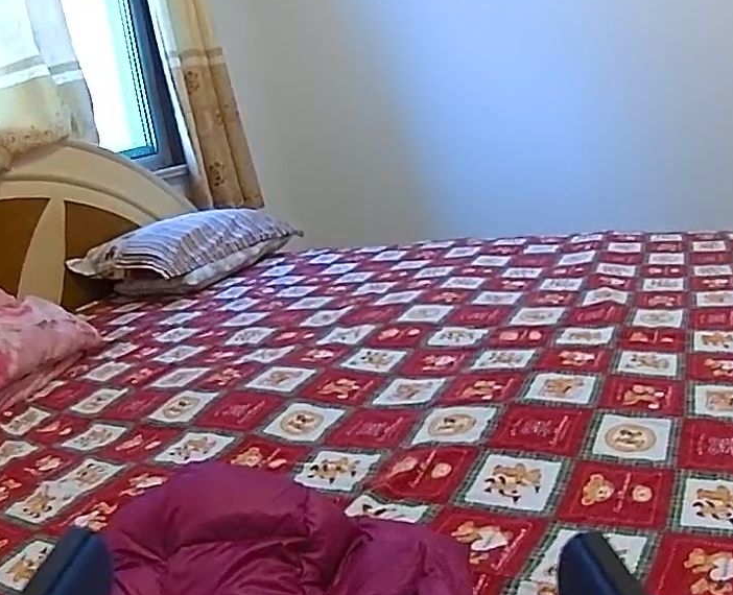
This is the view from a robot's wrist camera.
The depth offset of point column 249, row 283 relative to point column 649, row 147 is -0.56 m.
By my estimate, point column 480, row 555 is 0.46 m from the camera.
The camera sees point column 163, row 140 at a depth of 2.19 m.
